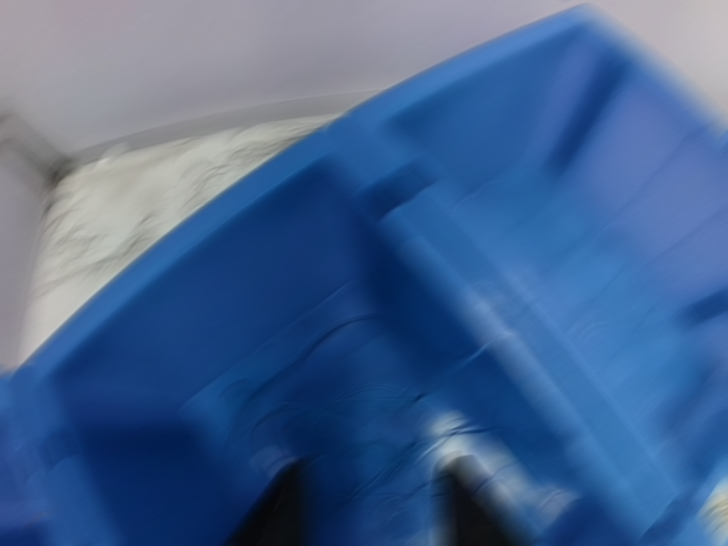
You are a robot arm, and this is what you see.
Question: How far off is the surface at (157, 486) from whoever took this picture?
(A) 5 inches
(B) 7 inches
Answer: A

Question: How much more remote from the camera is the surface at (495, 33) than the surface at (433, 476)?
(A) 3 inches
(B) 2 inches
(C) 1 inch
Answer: B

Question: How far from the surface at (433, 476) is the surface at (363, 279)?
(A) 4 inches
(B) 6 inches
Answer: A

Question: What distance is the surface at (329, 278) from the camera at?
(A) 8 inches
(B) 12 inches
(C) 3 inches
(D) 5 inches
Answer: A

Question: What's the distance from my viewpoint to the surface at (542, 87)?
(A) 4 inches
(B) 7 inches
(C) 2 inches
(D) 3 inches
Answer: B

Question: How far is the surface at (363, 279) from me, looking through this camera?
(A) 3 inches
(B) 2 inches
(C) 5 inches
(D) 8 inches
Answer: D

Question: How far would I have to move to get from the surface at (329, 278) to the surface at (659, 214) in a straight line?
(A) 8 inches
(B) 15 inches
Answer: A

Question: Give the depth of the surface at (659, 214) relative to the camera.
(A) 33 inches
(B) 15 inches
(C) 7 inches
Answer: C

